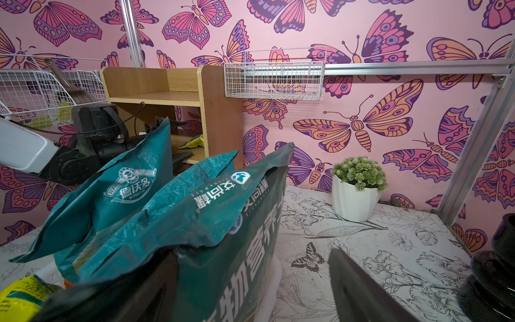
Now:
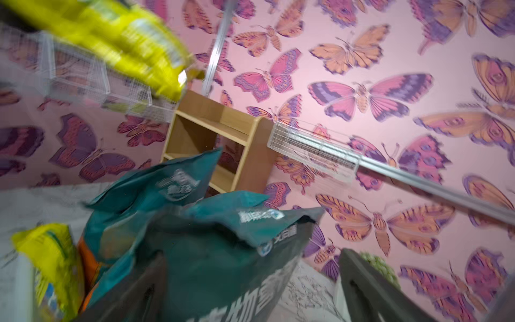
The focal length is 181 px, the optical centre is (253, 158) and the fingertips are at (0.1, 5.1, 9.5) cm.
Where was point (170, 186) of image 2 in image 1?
[121, 190]
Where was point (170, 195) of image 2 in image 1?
[127, 198]
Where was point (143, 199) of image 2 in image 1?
[98, 216]
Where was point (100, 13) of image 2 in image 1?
out of view
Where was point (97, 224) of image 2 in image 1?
[63, 263]
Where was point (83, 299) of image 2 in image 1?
out of view
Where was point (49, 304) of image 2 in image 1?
out of view
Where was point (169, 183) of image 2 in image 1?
[118, 187]
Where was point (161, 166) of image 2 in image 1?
[98, 174]
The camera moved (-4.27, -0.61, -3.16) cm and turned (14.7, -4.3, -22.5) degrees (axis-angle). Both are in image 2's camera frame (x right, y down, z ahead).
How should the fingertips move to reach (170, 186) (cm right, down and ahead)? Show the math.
Same point in image 1: (121, 190)
Lens distortion: small
With the camera's turn undone = (121, 190) rotated by (-14.7, 4.3, 22.5) degrees = (125, 185)
Shift in x = 125 − 170 = -45 px
Pixels from centre = 125 − 253 = -128 px
Depth = (focal length × move right − pixels from centre × move ahead) / shift = (181 × (-4.27) − (-128) × (-3.16)) / (-45) = (-772.87 − 404.48) / (-45) = -1177.35 / (-45) = 26.2 cm
Right of the camera ≈ -12.0 cm
Down from the camera ≈ 3.8 cm
From the fingertips = (right, down, depth) − fingertips = (-12.0, 3.8, 26.2) − (0.1, 5.1, 9.5) = (-12.1, -1.3, 16.7) cm
Is that point where the fingertips would close? no
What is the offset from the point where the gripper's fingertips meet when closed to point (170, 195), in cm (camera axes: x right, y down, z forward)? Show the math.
Same point in image 1: (127, 198)
Lens distortion: small
With the camera's turn undone = (127, 198) rotated by (-14.7, 4.3, 22.5) degrees = (125, 195)
Shift in x = 125 − 170 = -45 px
Pixels from centre = 125 − 253 = -128 px
Depth = (focal length × move right − pixels from centre × move ahead) / shift = (181 × (-4.27) − (-128) × (-3.16)) / (-45) = (-772.87 − 404.48) / (-45) = -1177.35 / (-45) = 26.2 cm
Right of the camera ≈ -12.0 cm
Down from the camera ≈ 5.0 cm
From the fingertips = (right, down, depth) − fingertips = (-12.0, 5.0, 26.2) − (0.1, 5.1, 9.5) = (-12.1, -0.1, 16.7) cm
Is that point where the fingertips would close? no
